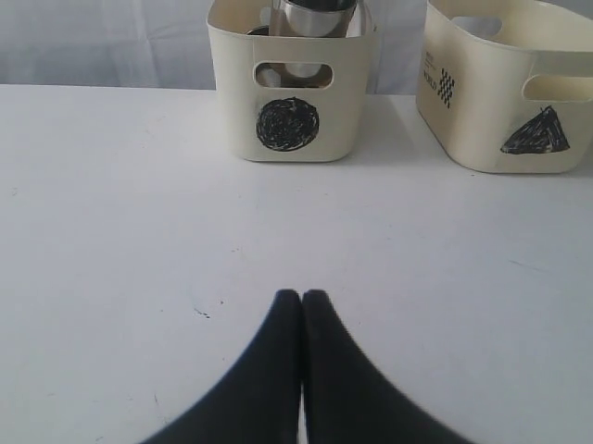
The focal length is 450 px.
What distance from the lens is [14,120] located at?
0.585 m

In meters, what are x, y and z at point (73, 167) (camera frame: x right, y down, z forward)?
(-0.238, -0.036, 0.495)

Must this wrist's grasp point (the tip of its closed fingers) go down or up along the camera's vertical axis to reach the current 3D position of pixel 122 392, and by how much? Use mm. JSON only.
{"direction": "down", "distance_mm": 84}

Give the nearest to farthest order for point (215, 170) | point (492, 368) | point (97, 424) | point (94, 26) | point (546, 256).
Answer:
point (97, 424) < point (492, 368) < point (546, 256) < point (215, 170) < point (94, 26)

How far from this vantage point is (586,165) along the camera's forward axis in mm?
545

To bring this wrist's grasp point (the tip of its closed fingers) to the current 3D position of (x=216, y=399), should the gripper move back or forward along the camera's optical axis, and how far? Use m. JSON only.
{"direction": "back", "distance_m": 0.049}

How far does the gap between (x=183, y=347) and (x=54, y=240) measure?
170 millimetres

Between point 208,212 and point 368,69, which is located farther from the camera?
point 368,69

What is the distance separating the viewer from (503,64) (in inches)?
17.14

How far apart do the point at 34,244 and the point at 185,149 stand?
201 mm

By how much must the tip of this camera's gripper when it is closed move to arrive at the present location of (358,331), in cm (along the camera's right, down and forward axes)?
(4.3, 6.0, 20.4)

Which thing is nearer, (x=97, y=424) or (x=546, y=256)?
(x=97, y=424)

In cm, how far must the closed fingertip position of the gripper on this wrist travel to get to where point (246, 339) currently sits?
20.7

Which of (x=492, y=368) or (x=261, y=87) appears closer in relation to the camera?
(x=492, y=368)

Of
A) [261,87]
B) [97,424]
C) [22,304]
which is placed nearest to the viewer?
[97,424]

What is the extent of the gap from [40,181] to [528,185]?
516 mm

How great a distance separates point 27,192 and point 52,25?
39.1 cm

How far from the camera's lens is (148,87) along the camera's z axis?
77.3 centimetres

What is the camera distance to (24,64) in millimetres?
749

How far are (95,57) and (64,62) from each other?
5.3 centimetres

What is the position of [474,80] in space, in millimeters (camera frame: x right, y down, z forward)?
(184, -124, 469)

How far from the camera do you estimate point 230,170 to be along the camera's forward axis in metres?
0.503

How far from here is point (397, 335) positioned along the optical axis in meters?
0.322

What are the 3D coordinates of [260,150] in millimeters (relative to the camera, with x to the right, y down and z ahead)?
(-37, -57, 503)

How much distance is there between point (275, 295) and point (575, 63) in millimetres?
348

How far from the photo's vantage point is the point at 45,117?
59.7 centimetres

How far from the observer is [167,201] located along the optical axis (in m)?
0.450
